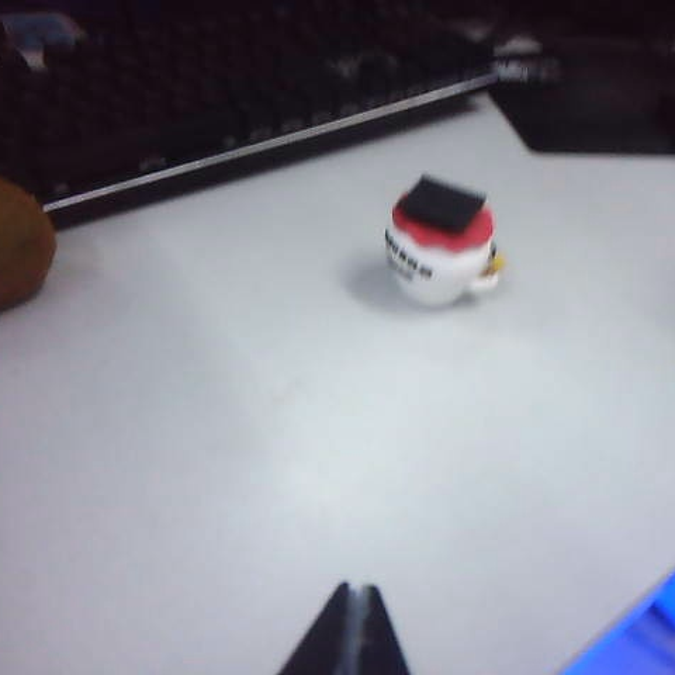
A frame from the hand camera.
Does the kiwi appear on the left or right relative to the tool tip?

left

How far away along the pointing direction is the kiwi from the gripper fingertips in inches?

about 7.4 inches

